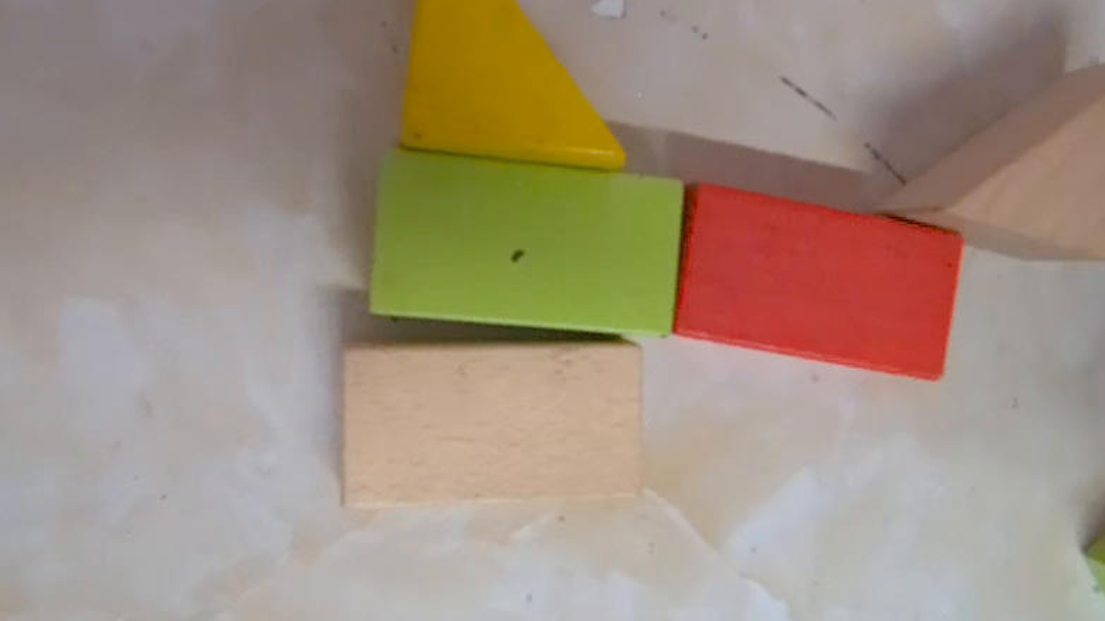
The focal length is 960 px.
With the camera looking straight north, which compass direction, east or west, leads from the tan block at (492, 424) toward the red block at (817, 277)? -> east
With pixel x increasing to the right, is the image centre's x minus the red block at (817, 277)'s x-coordinate negative or positive? -> negative
Between the tan triangle at (1046, 175) and the tan block at (492, 424), which would max() with key set to pixel x return, the tan triangle at (1046, 175) or the tan block at (492, 424)? -> the tan triangle
Rejecting the object shown lower in the frame, which of the tan block at (492, 424) or the tan triangle at (1046, 175) would be chosen? -> the tan triangle
Sweeping a vertical line from the image's left edge toward its right, would it reach the tan triangle at (1046, 175) before the yellow triangle at (482, 63)? -> no
